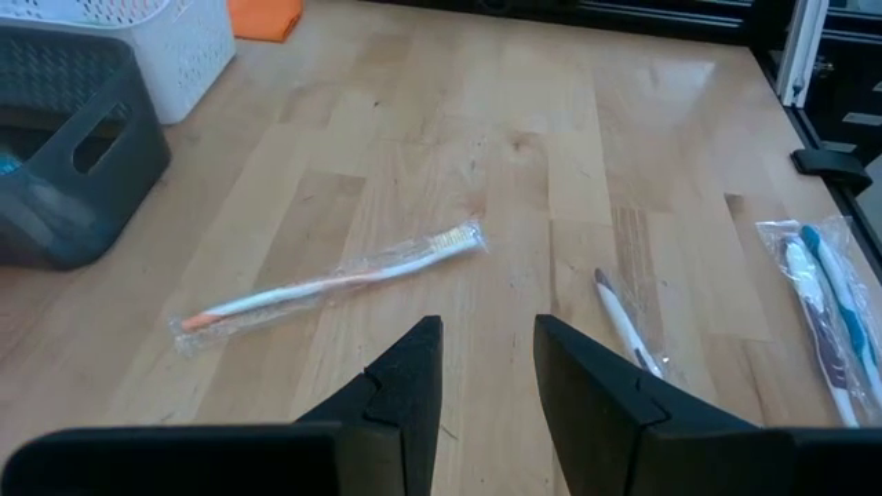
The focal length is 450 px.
Q: If a plan requires the toothbrush at <819, 248> to be left of the gripper in the camera view, is that requirement met?
A: no
Q: For the quickest grab of the toothbrush at <819, 248>, should the gripper parked at the left or right edge of the picture be used?
A: right
